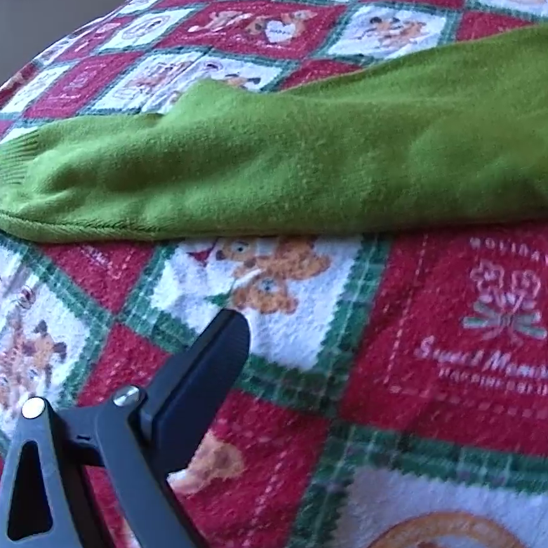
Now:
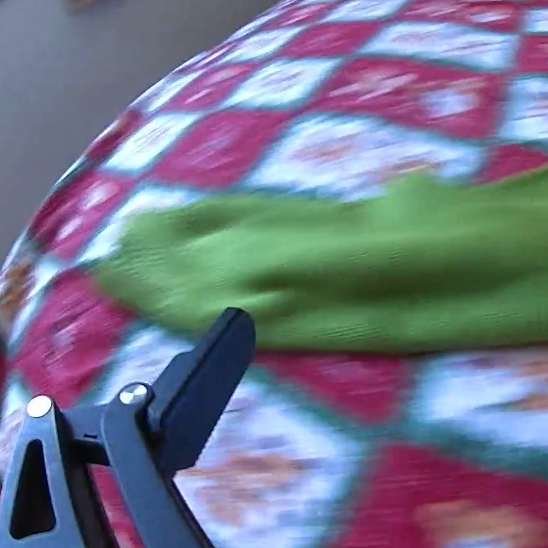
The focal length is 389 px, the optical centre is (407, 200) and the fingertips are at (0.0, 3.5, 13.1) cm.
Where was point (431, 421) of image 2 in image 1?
[156, 309]
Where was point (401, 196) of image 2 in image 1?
[185, 102]
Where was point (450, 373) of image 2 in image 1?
[190, 261]
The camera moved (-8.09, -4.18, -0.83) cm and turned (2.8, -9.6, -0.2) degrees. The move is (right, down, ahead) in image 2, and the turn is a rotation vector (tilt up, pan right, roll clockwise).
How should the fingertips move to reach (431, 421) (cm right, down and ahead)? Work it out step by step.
In image 1: (156, 309)
Lens distortion: too large to triangulate
Estimated depth ≈ 13.7 cm
Right of the camera ≈ 1.0 cm
Down from the camera ≈ 8.8 cm
Offset = (right, down, depth) - fingertips = (1.0, 8.8, 13.7) - (0.0, 3.5, 13.1) = (1.0, 5.3, 0.6) cm
Between the fingers? no
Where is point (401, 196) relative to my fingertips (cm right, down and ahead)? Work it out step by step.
In image 1: (185, 102)
Lens distortion: too large to triangulate
Estimated depth ≈ 20.5 cm
Right of the camera = (x - centre x) × depth / focal length = (401 - 407) × 20.5 / 389 = -0.3 cm
Down from the camera = (y - centre y) × depth / focal length = (196 - 200) × 20.5 / 389 = -0.2 cm
Offset = (right, down, depth) - fingertips = (-0.3, -0.2, 20.5) - (0.0, 3.5, 13.1) = (-0.3, -3.7, 7.4) cm
Between the fingers? no
